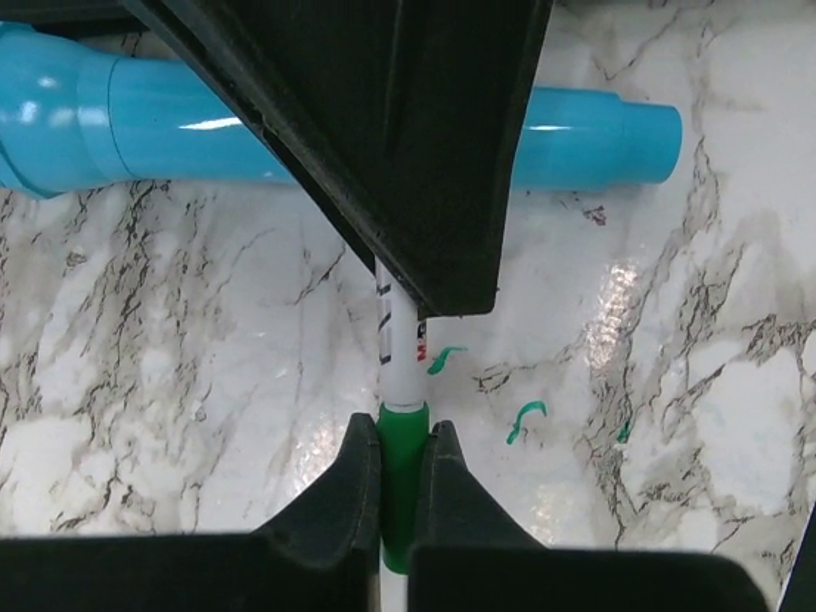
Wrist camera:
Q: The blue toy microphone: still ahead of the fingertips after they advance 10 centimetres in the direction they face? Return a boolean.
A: False
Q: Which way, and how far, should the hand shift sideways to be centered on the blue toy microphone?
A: Left by 10.0 centimetres.
